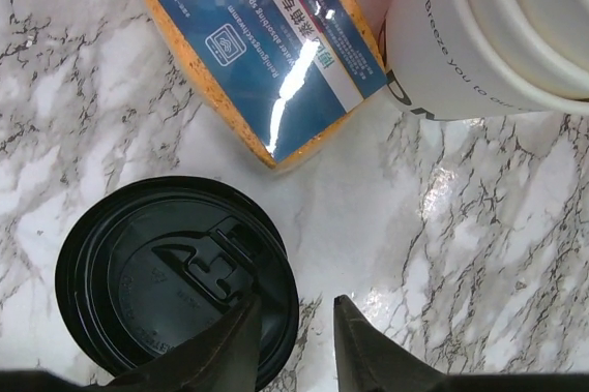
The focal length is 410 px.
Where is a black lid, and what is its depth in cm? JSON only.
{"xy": [163, 255], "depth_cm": 16.4}
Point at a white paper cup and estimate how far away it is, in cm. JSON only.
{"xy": [448, 74], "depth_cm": 13.0}
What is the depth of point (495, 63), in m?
0.102
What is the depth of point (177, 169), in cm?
20.0
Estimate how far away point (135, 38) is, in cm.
18.8
